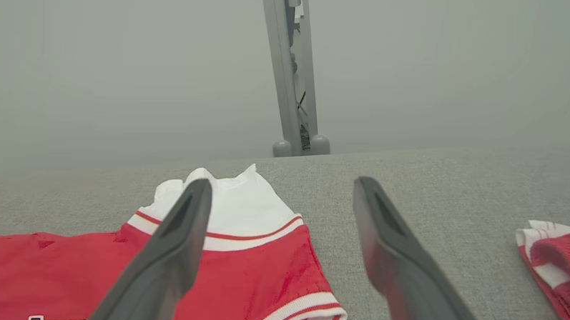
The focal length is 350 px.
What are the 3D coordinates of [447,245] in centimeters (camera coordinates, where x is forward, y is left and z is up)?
(26.1, -11.9, -6.3)

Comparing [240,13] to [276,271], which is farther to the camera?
[240,13]

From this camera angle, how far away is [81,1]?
0.596 m

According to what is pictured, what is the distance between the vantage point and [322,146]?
71.5 centimetres

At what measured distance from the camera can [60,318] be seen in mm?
233

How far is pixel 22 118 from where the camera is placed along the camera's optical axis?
71.2 cm

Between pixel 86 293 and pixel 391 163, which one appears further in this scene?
pixel 391 163

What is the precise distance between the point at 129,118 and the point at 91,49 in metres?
0.145

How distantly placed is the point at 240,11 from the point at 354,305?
52.1 centimetres

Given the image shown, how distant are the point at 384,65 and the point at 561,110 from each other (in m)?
0.338

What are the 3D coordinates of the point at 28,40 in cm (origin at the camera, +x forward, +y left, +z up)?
(63.2, 48.1, 22.5)

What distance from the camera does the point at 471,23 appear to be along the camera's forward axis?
0.578m

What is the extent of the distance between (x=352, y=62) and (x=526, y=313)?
497 millimetres

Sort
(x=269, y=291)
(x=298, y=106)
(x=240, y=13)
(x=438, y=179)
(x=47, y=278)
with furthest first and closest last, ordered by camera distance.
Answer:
(x=298, y=106) → (x=240, y=13) → (x=438, y=179) → (x=47, y=278) → (x=269, y=291)

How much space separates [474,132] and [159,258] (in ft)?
2.361

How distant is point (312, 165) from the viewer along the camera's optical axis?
0.394 m

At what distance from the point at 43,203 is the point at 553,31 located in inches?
30.65

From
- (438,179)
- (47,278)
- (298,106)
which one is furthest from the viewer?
(298,106)

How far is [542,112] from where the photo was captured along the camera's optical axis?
644 millimetres

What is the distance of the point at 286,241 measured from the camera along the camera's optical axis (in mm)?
260

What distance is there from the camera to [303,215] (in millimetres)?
309

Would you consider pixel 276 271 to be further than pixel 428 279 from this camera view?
Yes

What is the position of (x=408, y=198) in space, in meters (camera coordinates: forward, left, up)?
(0.316, -0.109, -0.034)
